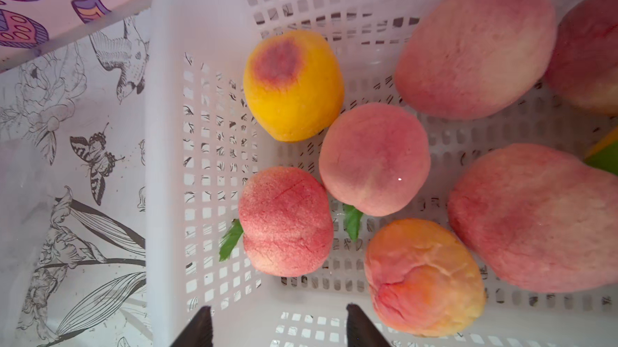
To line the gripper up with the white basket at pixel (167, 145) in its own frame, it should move 6.5 cm to the left and 4.8 cm up.
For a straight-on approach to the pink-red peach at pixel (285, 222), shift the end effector 0.3 cm to the right and 0.4 cm up.
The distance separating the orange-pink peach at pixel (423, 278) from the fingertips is 8.0 cm.
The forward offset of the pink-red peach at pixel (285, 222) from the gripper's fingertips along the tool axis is 5.9 cm.
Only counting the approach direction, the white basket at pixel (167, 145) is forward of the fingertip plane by 6.8 cm.
